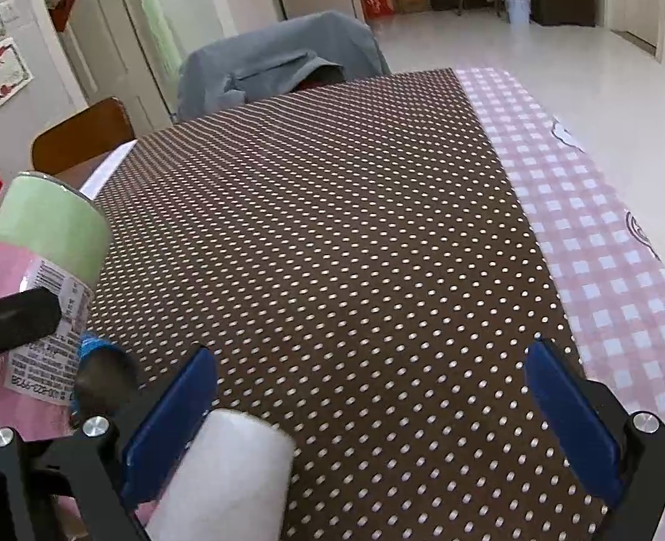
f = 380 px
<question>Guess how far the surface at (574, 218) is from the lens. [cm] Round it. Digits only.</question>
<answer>28</answer>
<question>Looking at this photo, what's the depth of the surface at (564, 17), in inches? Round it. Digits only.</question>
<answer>100</answer>
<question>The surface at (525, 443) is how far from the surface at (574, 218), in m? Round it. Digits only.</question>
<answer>0.20</answer>
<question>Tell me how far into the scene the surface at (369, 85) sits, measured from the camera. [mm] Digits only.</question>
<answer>550</answer>
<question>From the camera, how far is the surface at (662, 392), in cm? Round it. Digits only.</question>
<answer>17</answer>
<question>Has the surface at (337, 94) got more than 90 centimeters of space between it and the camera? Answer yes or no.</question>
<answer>no</answer>
